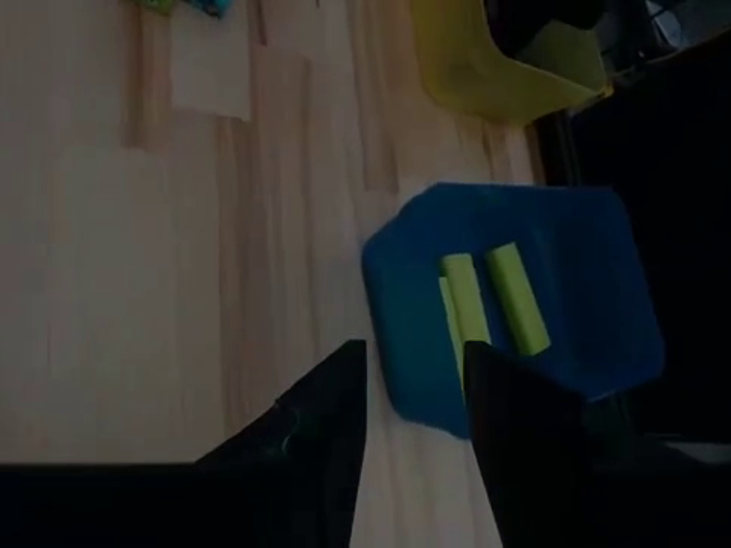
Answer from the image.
Q1. Give the depth of the surface at 140,455 relative to the camera.
A1. 207 millimeters

Q2. Give the depth of the surface at 373,373 relative to the camera.
A2. 277 millimeters

Q3. Give the depth of the surface at 422,315 relative to the camera.
A3. 258 millimeters

Q4. Give the depth of the surface at 558,253 relative to the camera.
A4. 369 millimeters

